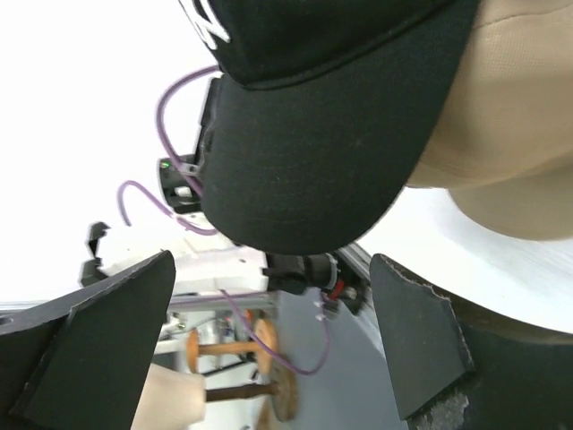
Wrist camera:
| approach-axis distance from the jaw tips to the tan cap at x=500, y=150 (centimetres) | 4 |
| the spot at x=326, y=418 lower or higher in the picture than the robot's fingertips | lower |
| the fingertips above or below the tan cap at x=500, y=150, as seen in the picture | below |
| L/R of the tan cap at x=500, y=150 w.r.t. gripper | right |
